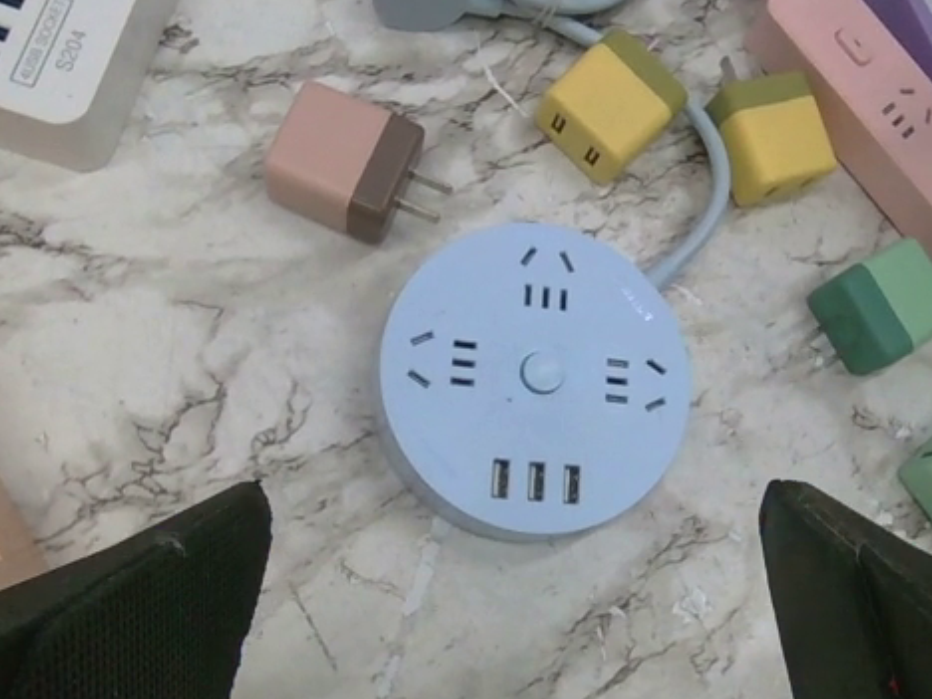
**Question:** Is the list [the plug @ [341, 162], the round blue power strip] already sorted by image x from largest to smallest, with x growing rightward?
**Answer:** No

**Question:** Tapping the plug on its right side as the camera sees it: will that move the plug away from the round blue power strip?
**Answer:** Yes

